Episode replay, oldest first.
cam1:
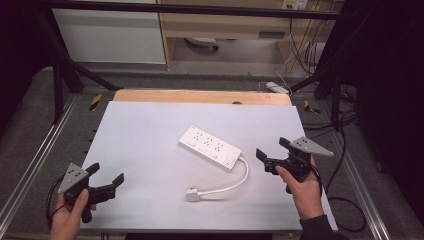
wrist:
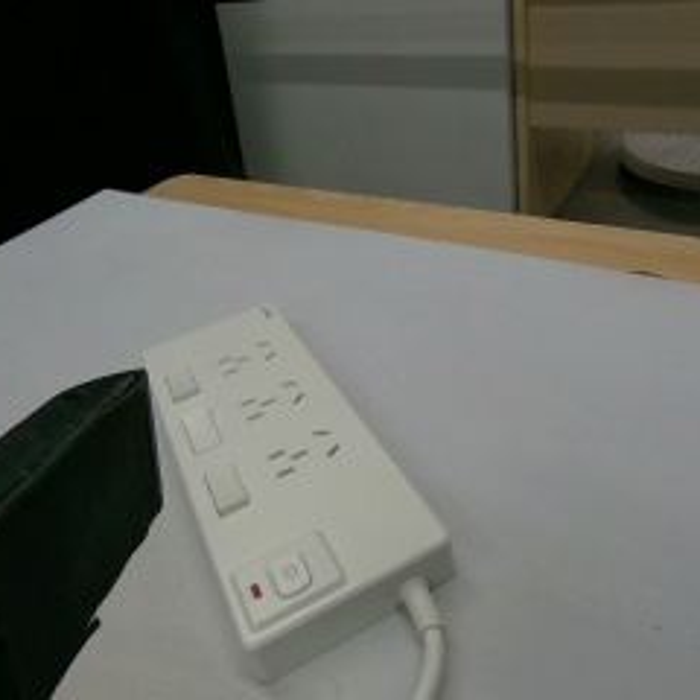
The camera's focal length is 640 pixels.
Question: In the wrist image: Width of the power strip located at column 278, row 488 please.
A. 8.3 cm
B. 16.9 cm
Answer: A.

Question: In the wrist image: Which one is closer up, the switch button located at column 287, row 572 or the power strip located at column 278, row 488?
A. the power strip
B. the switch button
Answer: B.

